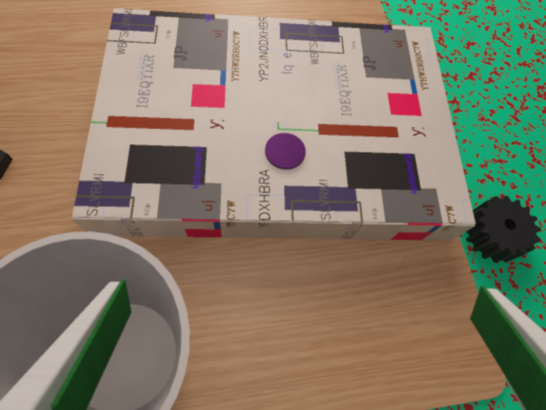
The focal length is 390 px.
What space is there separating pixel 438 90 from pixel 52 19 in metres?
0.29

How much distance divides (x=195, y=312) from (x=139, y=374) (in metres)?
0.04

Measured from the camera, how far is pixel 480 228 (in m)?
0.25

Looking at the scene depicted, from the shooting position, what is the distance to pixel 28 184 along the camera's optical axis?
0.25 meters

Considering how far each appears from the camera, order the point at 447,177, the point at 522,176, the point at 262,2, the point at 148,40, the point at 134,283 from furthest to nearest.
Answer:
the point at 262,2 → the point at 522,176 → the point at 148,40 → the point at 447,177 → the point at 134,283

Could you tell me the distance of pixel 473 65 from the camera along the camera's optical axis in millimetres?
325

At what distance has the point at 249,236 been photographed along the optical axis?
0.801 feet

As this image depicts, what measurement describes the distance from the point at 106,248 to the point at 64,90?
0.17 meters

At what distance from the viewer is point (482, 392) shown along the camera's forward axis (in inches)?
8.79

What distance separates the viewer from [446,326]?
236 mm

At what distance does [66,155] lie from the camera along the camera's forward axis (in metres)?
0.26

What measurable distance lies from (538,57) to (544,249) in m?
0.18

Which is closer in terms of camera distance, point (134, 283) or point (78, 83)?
point (134, 283)

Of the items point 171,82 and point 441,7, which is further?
point 441,7

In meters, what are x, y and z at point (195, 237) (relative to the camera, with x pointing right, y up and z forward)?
(-0.048, -0.020, 0.244)

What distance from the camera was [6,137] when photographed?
261 millimetres

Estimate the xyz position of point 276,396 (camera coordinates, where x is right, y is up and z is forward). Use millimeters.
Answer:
(2, -104, 213)

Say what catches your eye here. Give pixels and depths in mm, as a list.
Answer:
- gear (503, 230): 246 mm
- cup (66, 287): 183 mm
- book (254, 87): 258 mm
- coin (285, 151): 238 mm
